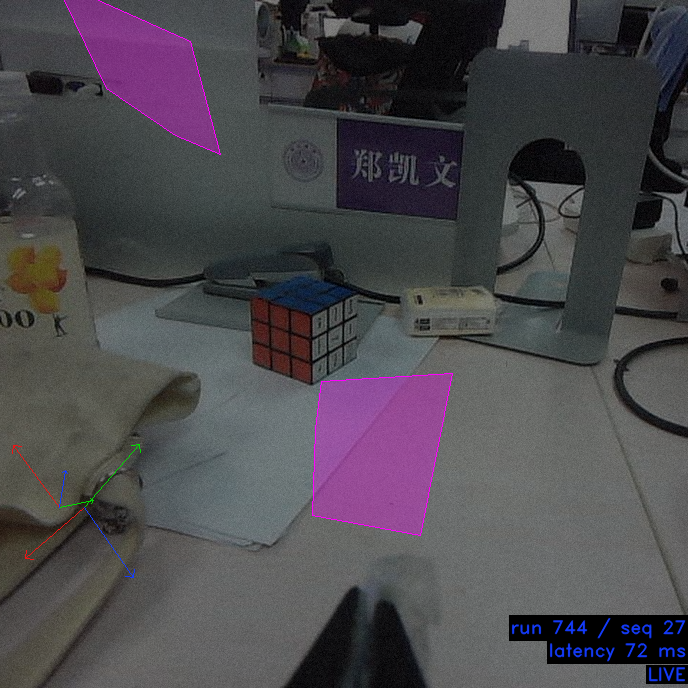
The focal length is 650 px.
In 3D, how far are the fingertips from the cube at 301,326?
38.1 centimeters
